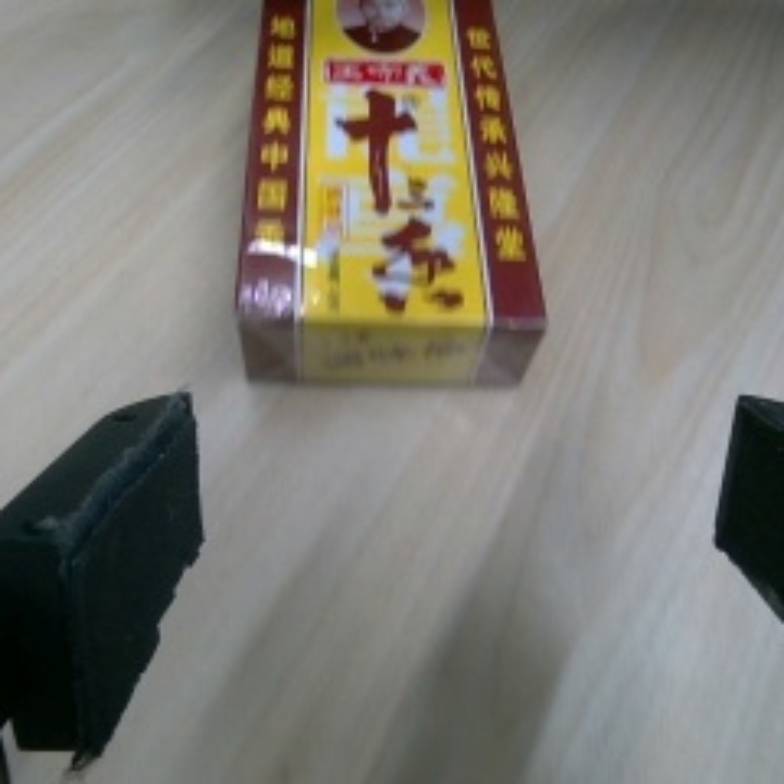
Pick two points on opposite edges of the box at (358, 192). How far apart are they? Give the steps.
True size ≈ 5.7 cm
Endpoints: (246, 192), (524, 192)
Size in the image = 524 − 246 = 278 px
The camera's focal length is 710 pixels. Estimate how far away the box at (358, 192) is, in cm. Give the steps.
Distance from the camera = focal length × true size ÷ size in the image = 710 × 5.7 ÷ 278 = 14.6 cm
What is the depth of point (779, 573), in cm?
8.4
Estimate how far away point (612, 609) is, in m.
0.134
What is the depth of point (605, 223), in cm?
18.1
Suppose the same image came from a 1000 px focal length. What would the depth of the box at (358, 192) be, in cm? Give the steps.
Distance from the camera = focal length × true size ÷ size in the image = 1000 × 5.7 ÷ 278 = 20.5 cm
